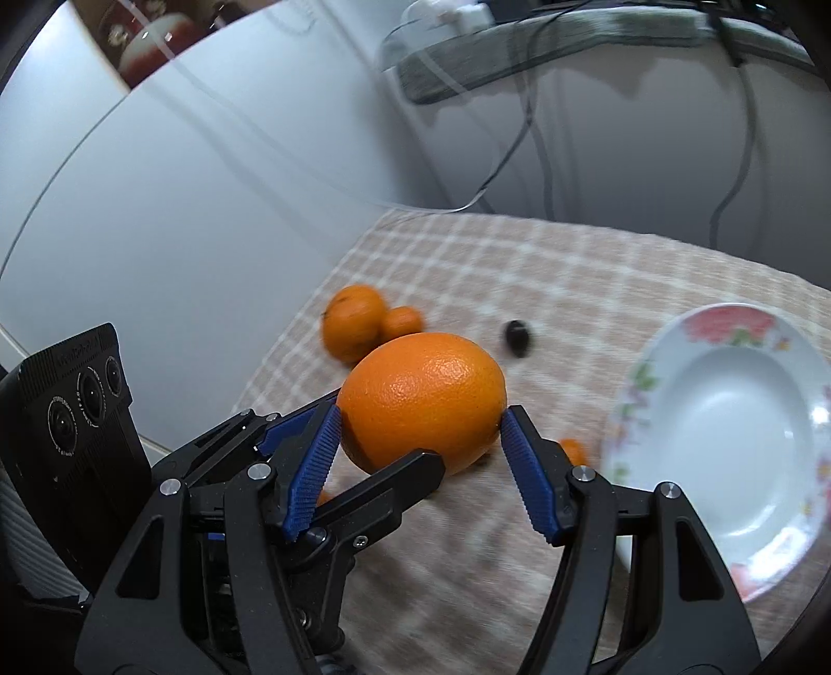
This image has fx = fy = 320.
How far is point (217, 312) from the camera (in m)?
0.346
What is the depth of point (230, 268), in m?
0.347
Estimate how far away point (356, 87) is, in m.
0.388
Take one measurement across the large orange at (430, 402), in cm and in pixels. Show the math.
Physical size ~ 6.5 cm
Edge pixels: (337, 401), (506, 404)
Apparent size = sqrt((506 - 337)**2 + (404 - 401)**2) = 169 px
